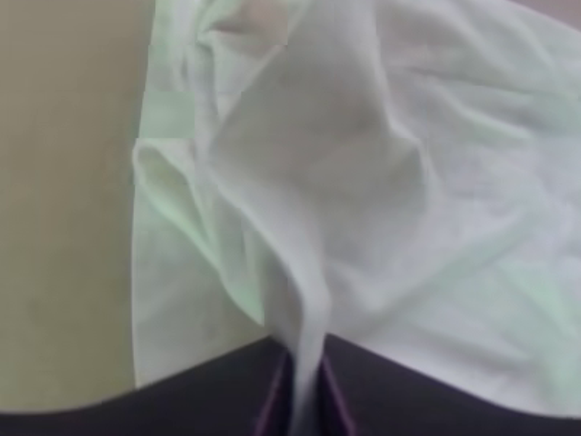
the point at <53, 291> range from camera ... 15.0 cm
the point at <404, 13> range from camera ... 19.4 cm
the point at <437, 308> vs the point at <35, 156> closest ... the point at <35, 156>
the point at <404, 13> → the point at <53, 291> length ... 17.2 cm
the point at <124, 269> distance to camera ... 15.7 cm
